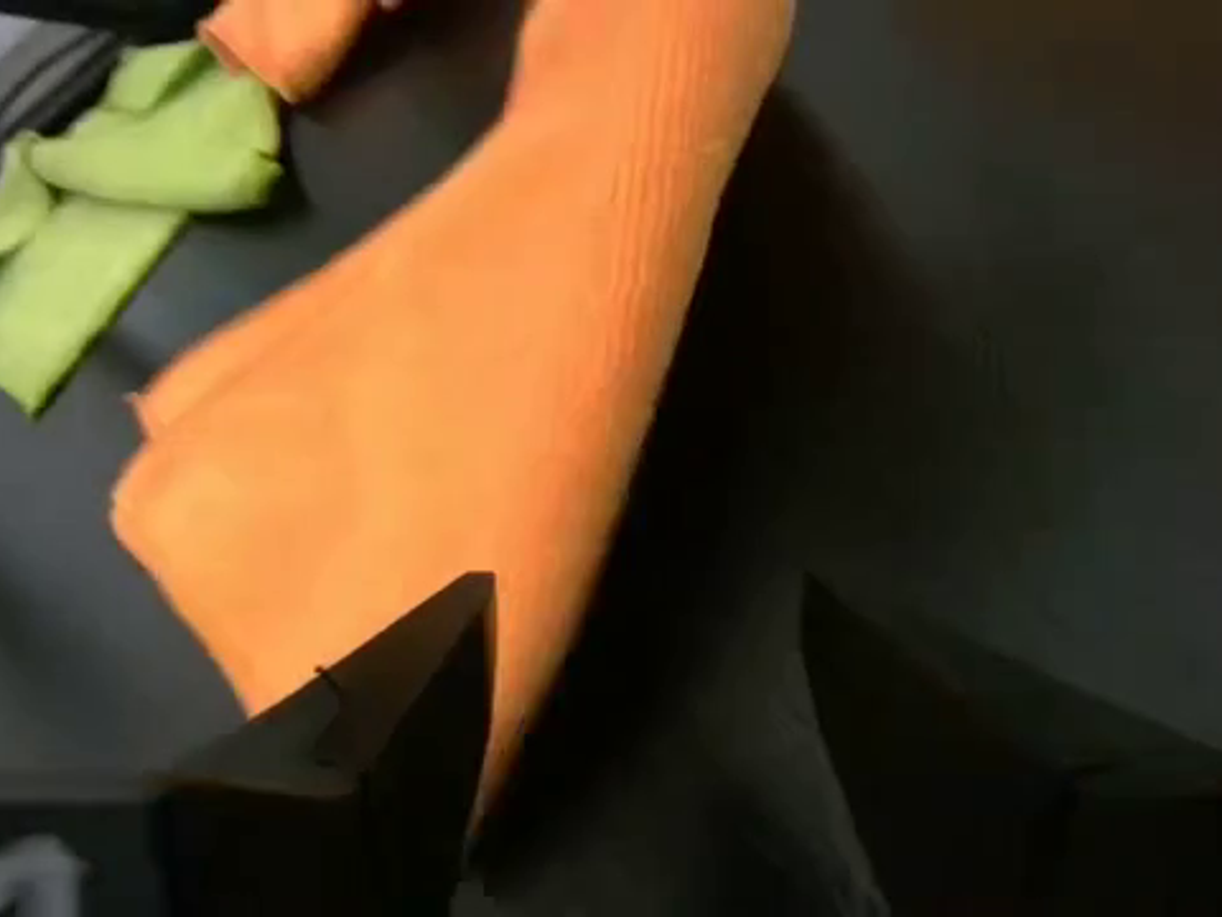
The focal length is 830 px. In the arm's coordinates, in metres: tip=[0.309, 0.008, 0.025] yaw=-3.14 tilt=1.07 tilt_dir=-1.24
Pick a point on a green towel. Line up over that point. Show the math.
Green towel: at (166, 156)
Going straight down, the gripper lands at: (746, 687)
Offset right in the image ~ -0.231 m
Offset up in the image ~ 0.281 m
Image right, in the arm's axes = (cos(yaw), sin(yaw)) = (cos(-3.14), sin(-3.14)) = (-1.000, -0.002)
Image up, in the arm's axes = (-sin(yaw), cos(yaw)) = (0.002, -1.000)
Move = offset right * image right + offset up * image up = -0.231 * (-1.000, -0.002) + 0.281 * (0.002, -1.000) = (0.232, -0.281) m
New position = tip + move = (0.309, 0.008) + (0.232, -0.281) = (0.541, -0.273) m
Distance to move = sqrt(0.232**2 + (-0.281)**2) = 0.364 m
Lined up before the move (within 0.02 m)? 0.364 >= 0.02, so no
